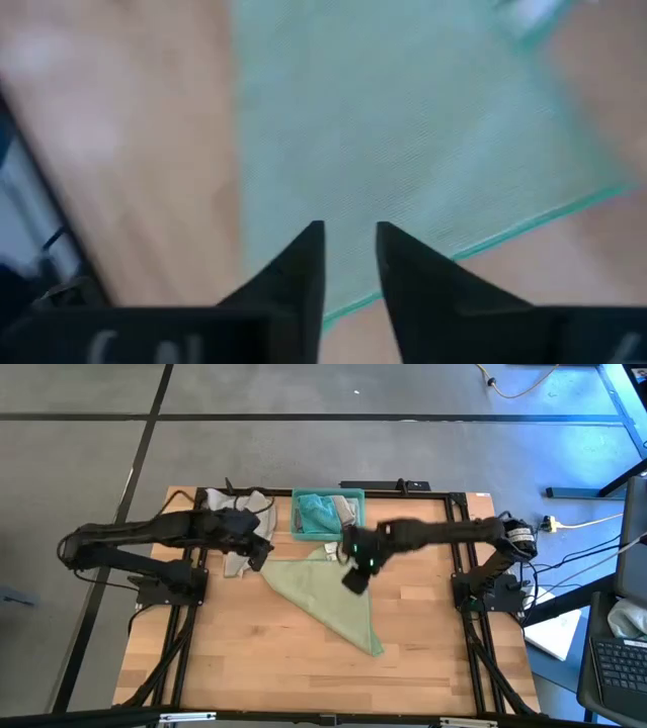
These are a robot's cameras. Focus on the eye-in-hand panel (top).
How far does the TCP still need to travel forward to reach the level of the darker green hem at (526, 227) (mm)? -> Around 91 mm to go.
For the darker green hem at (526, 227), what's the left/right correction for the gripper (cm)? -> 12.1 cm to the right or so.
